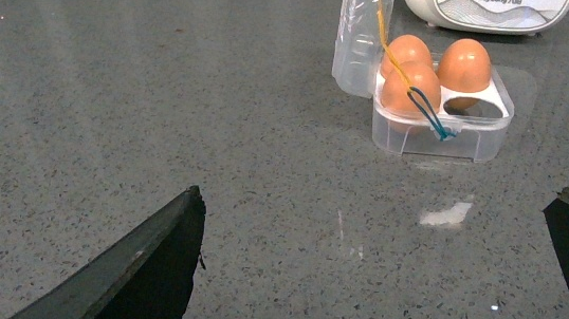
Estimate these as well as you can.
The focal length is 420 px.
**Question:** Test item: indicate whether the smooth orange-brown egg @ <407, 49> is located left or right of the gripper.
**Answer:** right

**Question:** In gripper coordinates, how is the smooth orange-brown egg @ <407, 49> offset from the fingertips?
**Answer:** right: 4.4 centimetres, down: 4.8 centimetres, forward: 22.5 centimetres

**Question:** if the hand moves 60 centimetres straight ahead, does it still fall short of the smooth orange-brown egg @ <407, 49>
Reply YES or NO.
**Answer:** NO

